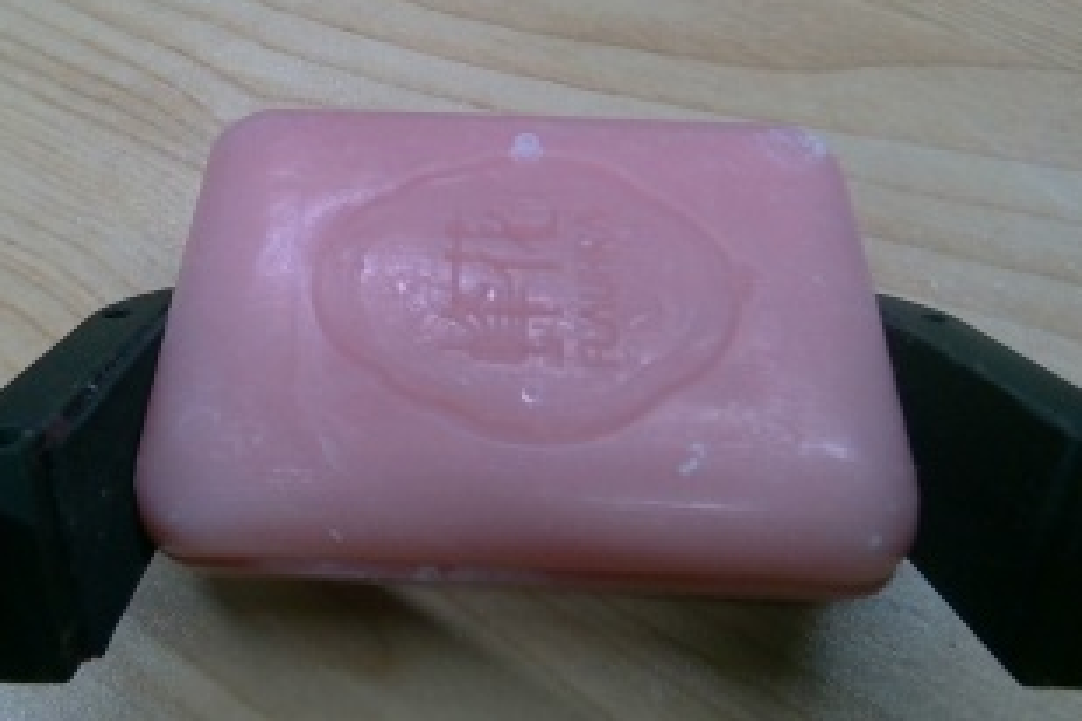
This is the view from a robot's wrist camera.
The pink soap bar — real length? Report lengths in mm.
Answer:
Based on the photo, the length of the pink soap bar is estimated at 71 mm.
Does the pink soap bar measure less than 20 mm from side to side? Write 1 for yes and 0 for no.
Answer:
0
